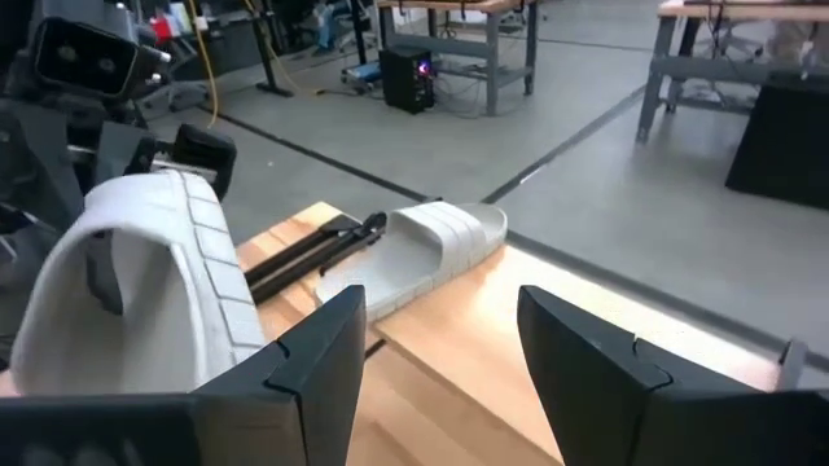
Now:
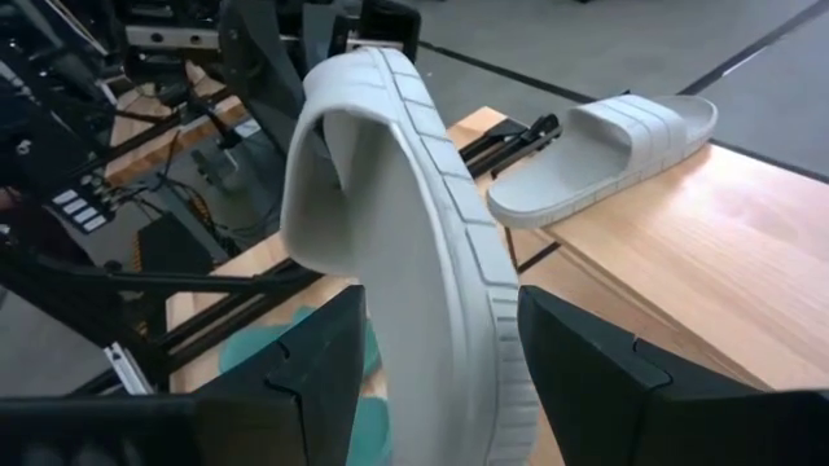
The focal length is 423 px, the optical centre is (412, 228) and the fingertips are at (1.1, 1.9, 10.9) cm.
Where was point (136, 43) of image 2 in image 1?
out of view
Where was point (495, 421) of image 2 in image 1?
out of view
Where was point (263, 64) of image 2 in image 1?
[38, 172]
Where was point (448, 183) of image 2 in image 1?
[224, 306]
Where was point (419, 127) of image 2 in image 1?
[205, 250]
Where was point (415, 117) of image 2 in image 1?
[203, 240]
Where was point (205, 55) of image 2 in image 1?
out of view
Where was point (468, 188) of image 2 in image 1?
[246, 311]
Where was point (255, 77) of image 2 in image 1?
[25, 184]
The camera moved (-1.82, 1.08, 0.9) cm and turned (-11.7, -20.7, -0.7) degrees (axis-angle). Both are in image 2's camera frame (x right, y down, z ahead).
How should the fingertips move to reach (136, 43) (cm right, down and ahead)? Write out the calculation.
Match in image 1: out of view, so can't triangulate
Depth by eye ≈ 23.5 cm
Right of the camera ≈ -15.5 cm
Down from the camera ≈ -10.4 cm
Offset = (right, down, depth) - fingertips = (-15.5, -10.4, 23.5) - (1.1, 1.9, 10.9) = (-16.6, -12.3, 12.6) cm
Between the fingers? no
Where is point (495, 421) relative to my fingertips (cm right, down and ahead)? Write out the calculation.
Match in image 1: out of view, so can't triangulate
Depth by eye ≈ 12.5 cm
Right of the camera = (x - centre x) * depth / focal length = (495 - 412) * 12.5 / 423 = 2.5 cm
Down from the camera = (y - centre y) * depth / focal length = (421 - 228) * 12.5 / 423 = 5.7 cm
Offset = (right, down, depth) - fingertips = (2.5, 5.7, 12.5) - (1.1, 1.9, 10.9) = (1.4, 3.8, 1.6) cm
Between the fingers? no
